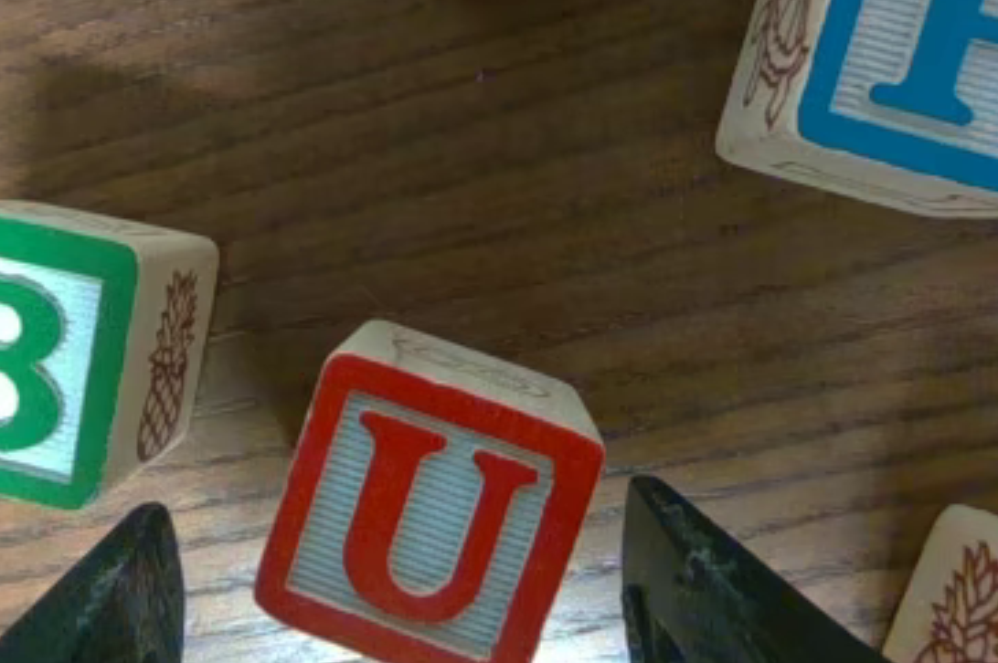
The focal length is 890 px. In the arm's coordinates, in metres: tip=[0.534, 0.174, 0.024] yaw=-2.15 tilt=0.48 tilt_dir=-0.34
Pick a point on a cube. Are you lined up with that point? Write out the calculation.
Cube: at (445, 472)
Where the gripper would land: (375, 574)
Offset right in the image: about 0.008 m
Offset up in the image: about 0.012 m
Image right, in the arm's axes = (cos(yaw), sin(yaw)) = (cos(-2.15), sin(-2.15)) = (-0.547, -0.837)
Image up, in the arm's axes = (-sin(yaw), cos(yaw)) = (0.837, -0.547)
Move = offset right * image right + offset up * image up = 0.008 * (-0.547, -0.837) + 0.012 * (0.837, -0.547) = (0.006, -0.013) m
Target = tip + move = (0.534, 0.174) + (0.006, -0.013) = (0.540, 0.161) m
Distance to move = sqrt(0.006^2 + (-0.013)^2) = 0.014 m
Lined up (within 0.02 m)? 0.014 < 0.02, so yes
